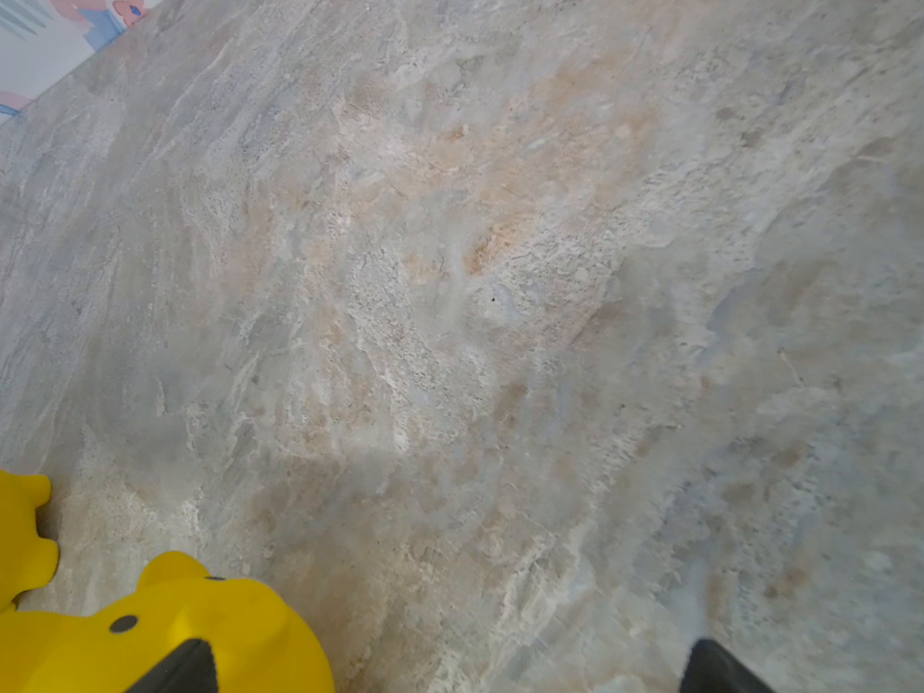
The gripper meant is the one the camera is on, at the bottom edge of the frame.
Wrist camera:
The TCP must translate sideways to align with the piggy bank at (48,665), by 11.7cm left.
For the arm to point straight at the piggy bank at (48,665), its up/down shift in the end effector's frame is 4.1cm down.
